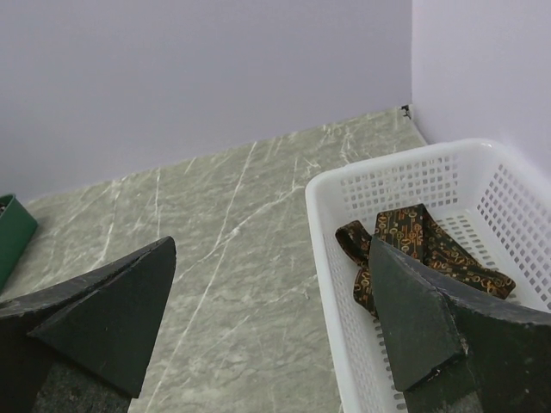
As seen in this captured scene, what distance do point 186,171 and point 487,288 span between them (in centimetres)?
61.7

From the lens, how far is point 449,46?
515 millimetres

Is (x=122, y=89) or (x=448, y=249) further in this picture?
(x=122, y=89)

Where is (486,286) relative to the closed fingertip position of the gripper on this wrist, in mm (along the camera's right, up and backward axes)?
(229, -71, -217)

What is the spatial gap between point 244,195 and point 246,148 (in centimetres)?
16.2

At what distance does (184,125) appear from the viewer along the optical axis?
0.747m

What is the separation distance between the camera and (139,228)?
0.661m

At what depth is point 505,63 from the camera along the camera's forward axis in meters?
0.391

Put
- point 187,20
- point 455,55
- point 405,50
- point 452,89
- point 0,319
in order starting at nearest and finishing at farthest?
point 0,319 < point 455,55 < point 452,89 < point 187,20 < point 405,50

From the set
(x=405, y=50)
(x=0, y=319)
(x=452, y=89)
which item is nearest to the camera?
(x=0, y=319)

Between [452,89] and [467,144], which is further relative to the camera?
[452,89]

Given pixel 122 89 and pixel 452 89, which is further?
pixel 122 89

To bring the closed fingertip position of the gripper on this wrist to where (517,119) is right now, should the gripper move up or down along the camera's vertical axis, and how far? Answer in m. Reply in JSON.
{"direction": "up", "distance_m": 0.119}

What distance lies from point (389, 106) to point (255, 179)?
346mm

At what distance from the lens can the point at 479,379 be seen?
0.065 meters

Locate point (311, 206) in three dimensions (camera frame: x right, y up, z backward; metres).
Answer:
(0.037, -0.001, -0.439)

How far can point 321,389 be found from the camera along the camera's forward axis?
0.378 meters

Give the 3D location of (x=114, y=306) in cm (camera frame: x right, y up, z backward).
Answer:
(-4.9, -2.9, -9.7)

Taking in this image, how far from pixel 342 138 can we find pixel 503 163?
336 millimetres

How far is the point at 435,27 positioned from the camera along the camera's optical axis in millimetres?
547

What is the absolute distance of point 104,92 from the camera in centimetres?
68.6

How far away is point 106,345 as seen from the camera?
0.306 ft

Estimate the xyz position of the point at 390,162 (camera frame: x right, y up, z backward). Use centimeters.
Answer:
(14.8, 5.9, -46.4)

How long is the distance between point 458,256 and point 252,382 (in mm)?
303

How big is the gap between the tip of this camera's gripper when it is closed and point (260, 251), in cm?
40.1

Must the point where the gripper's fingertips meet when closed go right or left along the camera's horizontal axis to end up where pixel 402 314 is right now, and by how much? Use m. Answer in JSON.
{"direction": "right", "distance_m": 0.043}

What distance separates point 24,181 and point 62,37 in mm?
396
